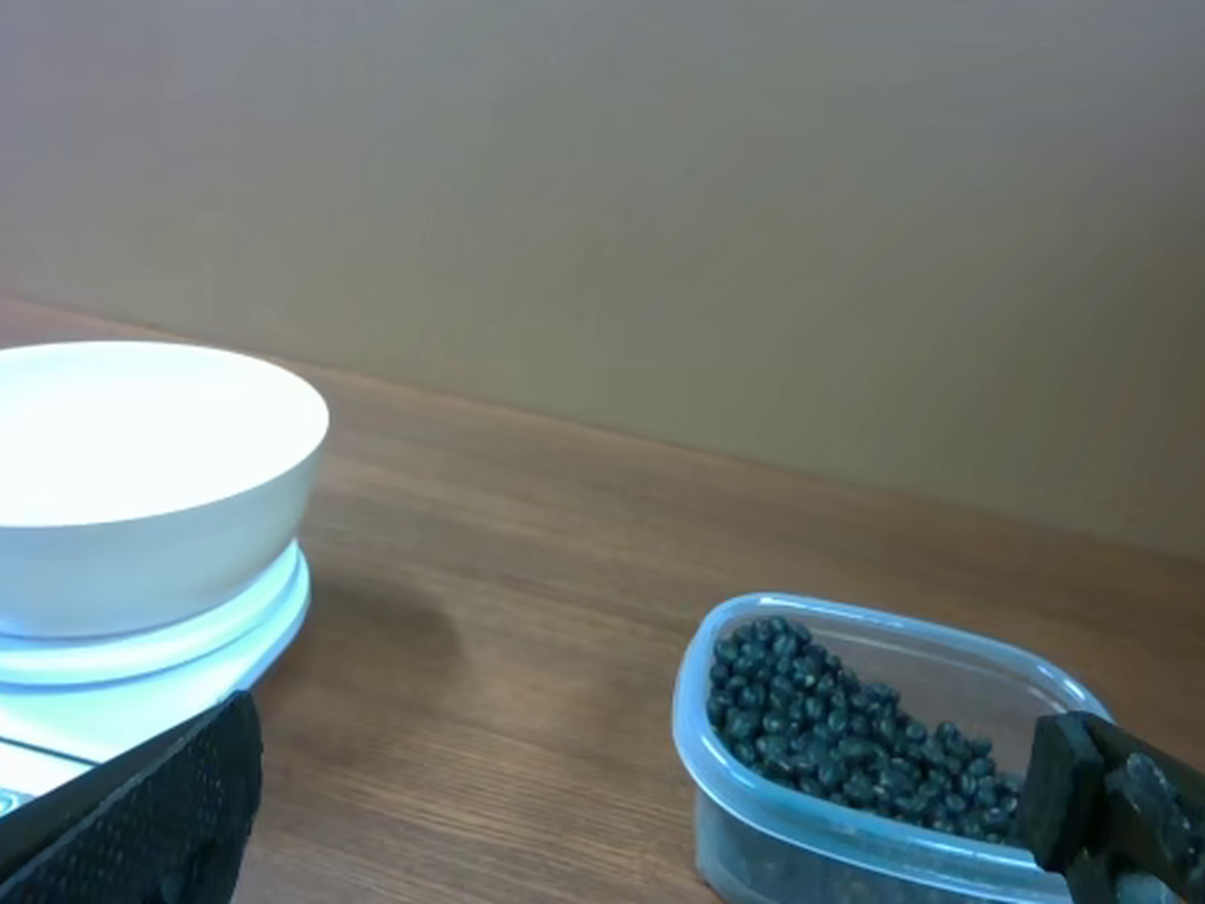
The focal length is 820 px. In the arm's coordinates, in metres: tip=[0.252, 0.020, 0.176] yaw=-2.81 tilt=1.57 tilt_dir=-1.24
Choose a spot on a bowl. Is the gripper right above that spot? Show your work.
Bowl: at (89, 468)
Where the gripper would land: below the image
Error right in the image ≈ -0.246 m
Error up in the image ≈ 0.265 m
Image right, in the arm's axes = (cos(yaw), sin(yaw)) = (cos(-2.81), sin(-2.81)) = (-0.946, -0.326)
Image up, in the arm's axes = (-sin(yaw), cos(yaw)) = (0.326, -0.946)
Move = error right * image right + error up * image up = -0.246 * (-0.946, -0.326) + 0.265 * (0.326, -0.946) = (0.319, -0.170) m
Goal = tip + move = (0.252, 0.020) + (0.319, -0.170) = (0.571, -0.150) m
Length of the move = sqrt(0.319^2 + (-0.170)^2) = 0.361 m
Lined up (within 0.02 m)? 0.361 >= 0.02, so no
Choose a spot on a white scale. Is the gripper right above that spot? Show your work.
White scale: at (76, 699)
Where the gripper would land: below the image
Error right in the image ≈ -0.185 m
Error up in the image ≈ 0.155 m
Image right, in the arm's axes = (cos(yaw), sin(yaw)) = (cos(-2.81), sin(-2.81)) = (-0.946, -0.326)
Image up, in the arm's axes = (-sin(yaw), cos(yaw)) = (0.326, -0.946)
Move = error right * image right + error up * image up = -0.185 * (-0.946, -0.326) + 0.155 * (0.326, -0.946) = (0.226, -0.086) m
Goal = tip + move = (0.252, 0.020) + (0.226, -0.086) = (0.478, -0.066) m
Length of the move = sqrt(0.226^2 + (-0.086)^2) = 0.242 m
Lined up (within 0.02 m)? 0.242 >= 0.02, so no
